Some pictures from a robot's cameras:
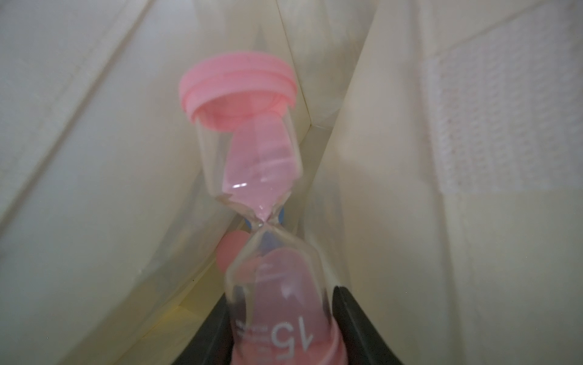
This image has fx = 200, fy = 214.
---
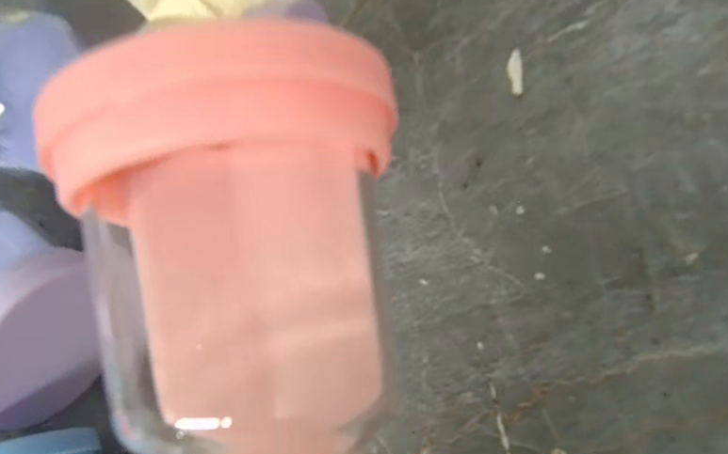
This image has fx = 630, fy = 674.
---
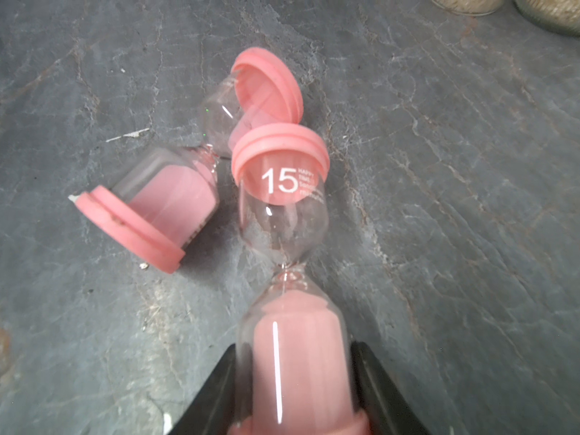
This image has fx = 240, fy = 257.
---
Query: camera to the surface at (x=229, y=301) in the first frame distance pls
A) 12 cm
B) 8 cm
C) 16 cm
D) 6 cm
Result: B
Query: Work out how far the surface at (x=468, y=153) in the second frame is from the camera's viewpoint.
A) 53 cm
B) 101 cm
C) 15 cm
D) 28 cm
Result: C
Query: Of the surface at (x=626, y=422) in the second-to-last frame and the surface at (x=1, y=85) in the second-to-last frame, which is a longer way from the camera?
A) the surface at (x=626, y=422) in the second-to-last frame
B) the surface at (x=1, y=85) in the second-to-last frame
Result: B
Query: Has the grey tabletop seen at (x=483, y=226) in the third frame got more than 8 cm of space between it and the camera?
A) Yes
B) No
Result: A
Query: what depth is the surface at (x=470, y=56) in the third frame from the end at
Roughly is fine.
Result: 6 cm.
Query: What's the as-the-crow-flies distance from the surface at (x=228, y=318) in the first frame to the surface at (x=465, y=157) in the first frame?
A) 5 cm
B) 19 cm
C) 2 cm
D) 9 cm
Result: D
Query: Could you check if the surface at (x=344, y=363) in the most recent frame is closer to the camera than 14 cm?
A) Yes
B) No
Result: A
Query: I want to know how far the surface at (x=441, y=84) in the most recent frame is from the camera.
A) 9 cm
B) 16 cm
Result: B
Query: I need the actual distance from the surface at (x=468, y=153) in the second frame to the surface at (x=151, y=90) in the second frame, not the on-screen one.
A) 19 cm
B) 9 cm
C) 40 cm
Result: B
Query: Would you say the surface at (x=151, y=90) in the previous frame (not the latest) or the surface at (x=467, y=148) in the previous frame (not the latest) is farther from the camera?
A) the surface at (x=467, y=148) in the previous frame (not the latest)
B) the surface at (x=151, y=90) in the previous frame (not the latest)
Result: A
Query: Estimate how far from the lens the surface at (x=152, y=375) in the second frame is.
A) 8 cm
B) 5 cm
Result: A
